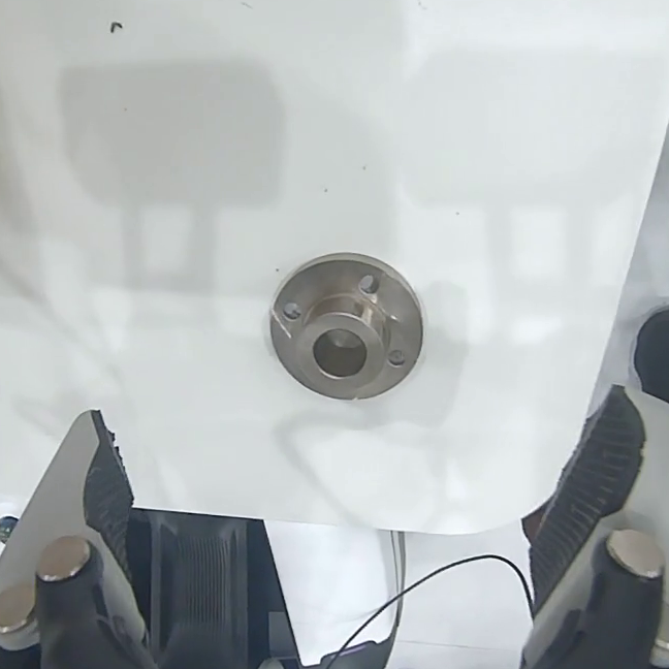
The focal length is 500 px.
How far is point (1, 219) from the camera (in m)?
0.179
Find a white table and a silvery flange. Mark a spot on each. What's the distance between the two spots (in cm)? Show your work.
White table: at (327, 22), depth: about 13.7 cm
Silvery flange: at (344, 340), depth: about 17.4 cm
Difference in the image plane: about 8.7 cm
Depth difference = 17.4 - 13.7 = 3.7 cm
Total distance = sqrt(difference in the image plane^2 + depth difference^2) = sqrt(8.7^2 + 3.7^2) = 9.5 cm
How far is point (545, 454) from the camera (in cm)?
20.6
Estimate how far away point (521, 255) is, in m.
0.166
